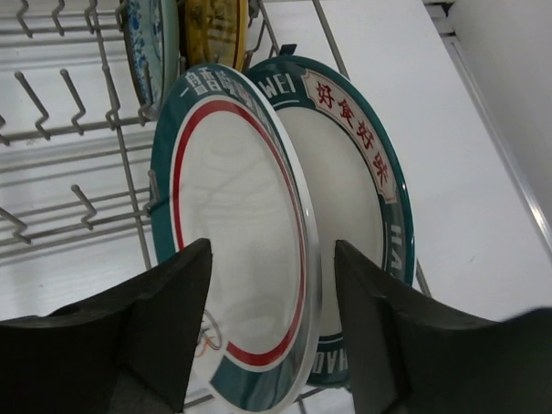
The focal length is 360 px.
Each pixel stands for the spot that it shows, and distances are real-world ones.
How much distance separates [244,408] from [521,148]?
1.721 ft

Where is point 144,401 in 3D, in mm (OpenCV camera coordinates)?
(-30, 44, 82)

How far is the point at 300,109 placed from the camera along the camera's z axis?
211 mm

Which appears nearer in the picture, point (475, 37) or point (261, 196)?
point (261, 196)

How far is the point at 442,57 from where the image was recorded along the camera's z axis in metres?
0.49

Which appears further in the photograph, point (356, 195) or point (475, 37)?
point (475, 37)

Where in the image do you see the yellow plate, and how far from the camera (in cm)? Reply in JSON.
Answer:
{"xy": [213, 22], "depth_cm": 30.6}

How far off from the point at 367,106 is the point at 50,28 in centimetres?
33.8

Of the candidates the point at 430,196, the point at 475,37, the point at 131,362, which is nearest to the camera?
the point at 131,362

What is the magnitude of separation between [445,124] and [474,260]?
0.580ft

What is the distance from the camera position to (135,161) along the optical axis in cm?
33.2

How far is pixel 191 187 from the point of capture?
24.8cm

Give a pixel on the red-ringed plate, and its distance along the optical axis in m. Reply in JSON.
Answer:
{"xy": [233, 214], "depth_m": 0.214}

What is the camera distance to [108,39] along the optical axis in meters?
0.35

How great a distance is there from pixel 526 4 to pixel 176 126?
505mm

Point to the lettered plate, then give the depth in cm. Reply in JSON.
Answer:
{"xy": [351, 169], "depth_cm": 18.6}

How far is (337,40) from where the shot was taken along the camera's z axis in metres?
0.45

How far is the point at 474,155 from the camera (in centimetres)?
45.2

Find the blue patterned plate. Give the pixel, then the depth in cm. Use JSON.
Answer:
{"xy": [149, 31], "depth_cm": 30.4}

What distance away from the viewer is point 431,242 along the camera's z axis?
0.40m

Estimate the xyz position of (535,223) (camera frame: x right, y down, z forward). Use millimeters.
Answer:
(333, 22, 448)
